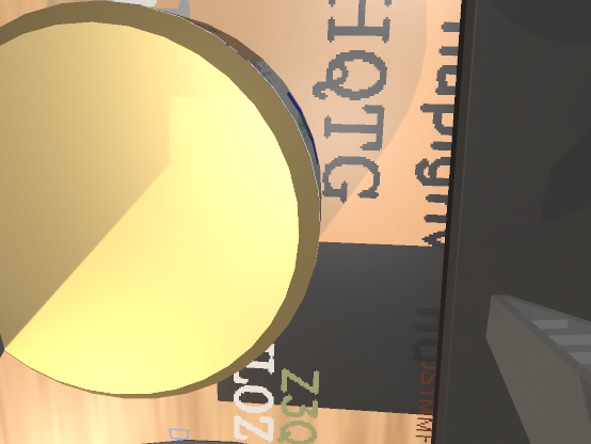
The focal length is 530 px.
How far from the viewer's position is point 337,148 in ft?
0.433

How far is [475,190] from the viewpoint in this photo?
125 millimetres

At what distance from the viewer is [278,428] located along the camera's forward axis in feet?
0.518

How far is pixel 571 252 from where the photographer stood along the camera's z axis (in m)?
0.128

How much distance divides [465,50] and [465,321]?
0.215 ft

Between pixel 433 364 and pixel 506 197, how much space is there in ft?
0.170

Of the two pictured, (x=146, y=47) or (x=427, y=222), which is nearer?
(x=146, y=47)

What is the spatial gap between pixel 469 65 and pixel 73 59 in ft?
0.270

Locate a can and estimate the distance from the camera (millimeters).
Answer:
(122,196), 102 millimeters

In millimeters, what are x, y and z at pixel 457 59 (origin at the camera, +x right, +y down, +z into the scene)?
(38, -38, 124)

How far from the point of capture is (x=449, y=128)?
12.9 cm

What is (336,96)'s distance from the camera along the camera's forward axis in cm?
12.8

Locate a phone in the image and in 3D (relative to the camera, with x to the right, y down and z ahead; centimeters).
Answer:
(546, 161), at (5.7, -1.4, 12.2)

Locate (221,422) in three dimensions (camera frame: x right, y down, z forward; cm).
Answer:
(-2.2, 5.9, 15.8)

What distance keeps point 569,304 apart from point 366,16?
0.278 feet

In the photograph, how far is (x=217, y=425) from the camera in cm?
15.9

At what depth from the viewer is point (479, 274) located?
0.430 ft
